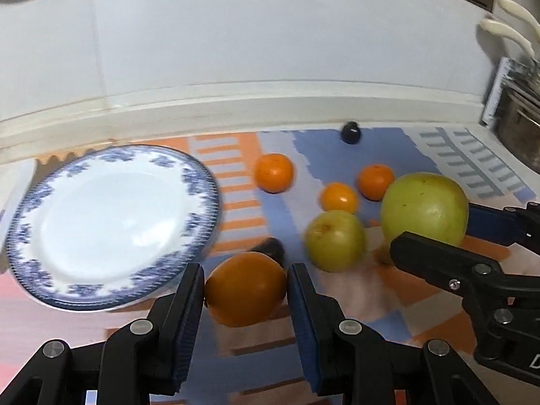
(1) In a depth map coloured red for near and blue for far, would the orange at (247, 287) be bluer than the apple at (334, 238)? Answer in JSON.
Solution: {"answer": "no"}
(2) If the camera may only move in a straight line, which of the orange at (247, 287) or the apple is the shorter trip to bump? Answer in JSON.
Solution: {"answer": "the orange"}
(3) Seen by the camera, which item is not farther left, the apple or the orange at (247, 287)? Answer in JSON.
Solution: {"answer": "the apple"}
(4) If someone meant to list the apple and the orange at (247, 287) from right to left but mistakenly went left to right, which would they name first, the apple or the orange at (247, 287)? Answer in JSON.
Solution: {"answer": "the orange"}
